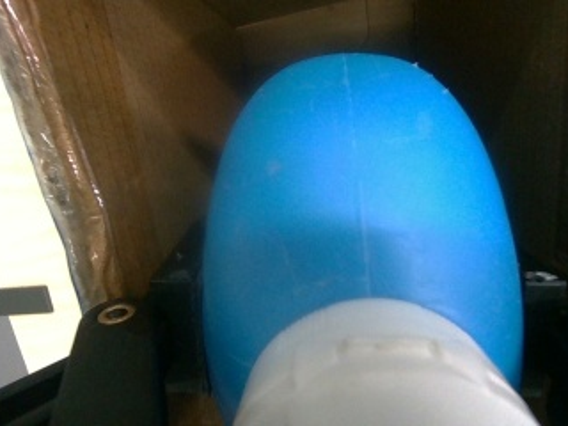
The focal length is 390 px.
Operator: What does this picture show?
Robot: A close-up from above of a rounded blue container with a white top, between black gripper parts, with brown cardboard-like walls around it.
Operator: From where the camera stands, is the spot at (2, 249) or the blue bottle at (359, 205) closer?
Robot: The blue bottle at (359, 205)
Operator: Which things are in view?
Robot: A blue bottle with a white cap, black gripper parts, a brown box with shiny tape or plastic on its edge, and a pale surface with dark grey patches.
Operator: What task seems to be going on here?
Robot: Picking up or placing a blue bottle in a box.
